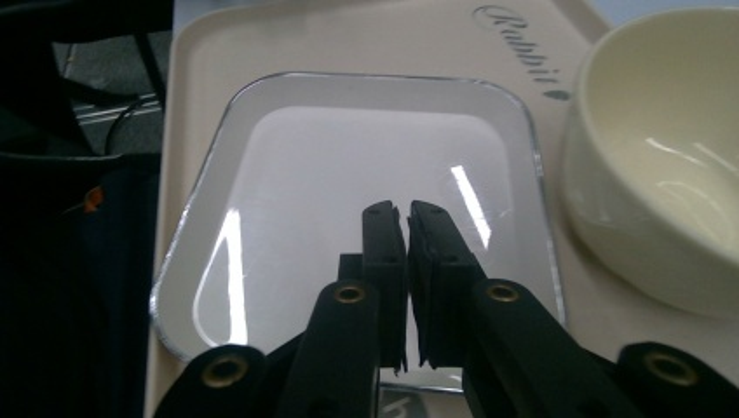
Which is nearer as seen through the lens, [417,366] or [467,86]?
[417,366]

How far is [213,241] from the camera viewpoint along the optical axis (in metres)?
0.173

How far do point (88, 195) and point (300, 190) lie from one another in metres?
0.187

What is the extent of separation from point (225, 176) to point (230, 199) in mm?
15

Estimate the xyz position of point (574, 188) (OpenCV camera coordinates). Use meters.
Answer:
(0.076, -0.007, 0.139)

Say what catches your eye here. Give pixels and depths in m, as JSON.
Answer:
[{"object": "bowl", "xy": [663, 175], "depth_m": 0.184}, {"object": "plate", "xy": [349, 148], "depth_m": 0.201}]

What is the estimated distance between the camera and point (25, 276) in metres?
0.221

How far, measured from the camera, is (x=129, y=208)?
256 millimetres

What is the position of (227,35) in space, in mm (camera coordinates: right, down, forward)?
(-96, -118, 256)

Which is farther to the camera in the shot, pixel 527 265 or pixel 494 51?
pixel 494 51

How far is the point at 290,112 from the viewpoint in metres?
0.216

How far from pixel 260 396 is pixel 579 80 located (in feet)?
0.448

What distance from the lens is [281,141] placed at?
20.4cm

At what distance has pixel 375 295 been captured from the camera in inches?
2.72

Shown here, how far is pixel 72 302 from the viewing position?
0.219 metres

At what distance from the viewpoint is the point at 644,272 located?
128 mm

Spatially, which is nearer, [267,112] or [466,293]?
[466,293]

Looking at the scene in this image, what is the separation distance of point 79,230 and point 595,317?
0.304 m
